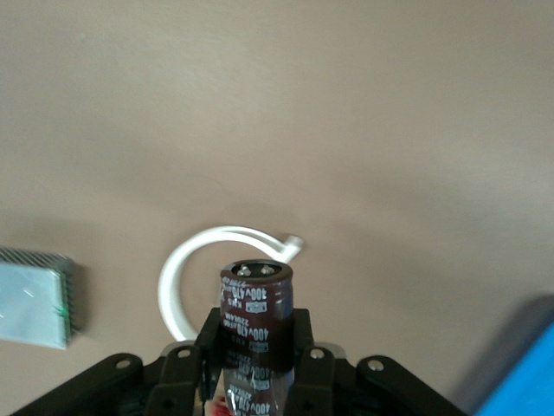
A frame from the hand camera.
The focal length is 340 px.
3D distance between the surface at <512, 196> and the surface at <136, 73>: 39.5 centimetres
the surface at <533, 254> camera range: 33.5 centimetres
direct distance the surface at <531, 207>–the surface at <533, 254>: 4.9 centimetres
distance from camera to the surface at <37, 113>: 36.4 centimetres
